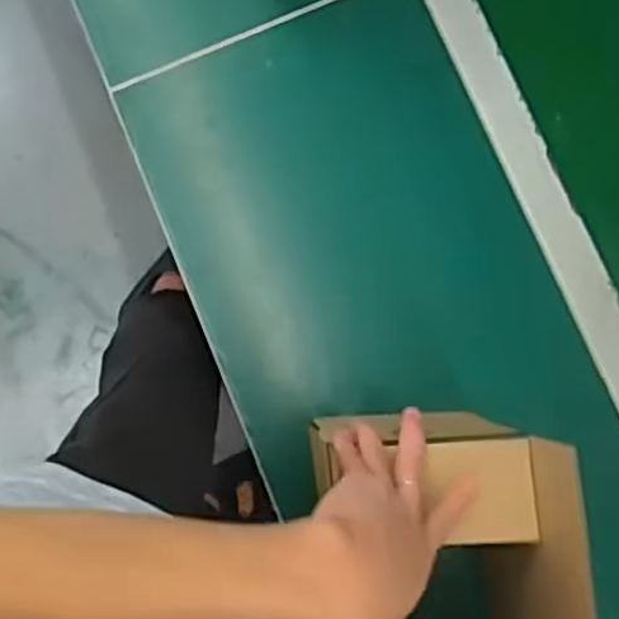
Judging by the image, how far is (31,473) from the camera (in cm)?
54.4

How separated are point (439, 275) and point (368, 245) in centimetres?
8.7

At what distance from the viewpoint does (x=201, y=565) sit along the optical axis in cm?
42.8

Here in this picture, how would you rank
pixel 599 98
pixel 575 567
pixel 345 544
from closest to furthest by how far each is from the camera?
pixel 345 544 → pixel 575 567 → pixel 599 98

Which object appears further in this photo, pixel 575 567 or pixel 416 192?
pixel 416 192

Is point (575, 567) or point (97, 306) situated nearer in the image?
point (575, 567)

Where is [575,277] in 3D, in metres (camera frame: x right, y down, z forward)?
(0.222, -0.031, 0.775)

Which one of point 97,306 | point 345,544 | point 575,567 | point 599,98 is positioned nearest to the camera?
point 345,544

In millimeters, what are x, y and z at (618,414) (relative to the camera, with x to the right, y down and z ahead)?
(253, 85, 777)

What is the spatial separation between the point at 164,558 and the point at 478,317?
49.2cm

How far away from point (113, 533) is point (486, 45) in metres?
0.568

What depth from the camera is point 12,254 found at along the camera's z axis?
1474 millimetres

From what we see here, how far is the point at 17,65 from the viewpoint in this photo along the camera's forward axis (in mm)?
1492

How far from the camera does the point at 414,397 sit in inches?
35.58

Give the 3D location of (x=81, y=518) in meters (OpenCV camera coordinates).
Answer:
(-0.112, 0.101, 0.397)

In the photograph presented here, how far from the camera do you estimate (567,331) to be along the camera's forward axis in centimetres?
78.7

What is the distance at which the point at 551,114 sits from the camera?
0.839m

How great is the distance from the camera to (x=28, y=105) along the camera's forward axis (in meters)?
1.511

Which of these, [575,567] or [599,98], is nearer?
[575,567]

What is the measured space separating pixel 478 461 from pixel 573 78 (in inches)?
15.76

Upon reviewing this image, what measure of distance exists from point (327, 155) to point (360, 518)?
1.660ft

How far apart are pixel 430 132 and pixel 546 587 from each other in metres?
0.415

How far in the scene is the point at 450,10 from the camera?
0.771 metres
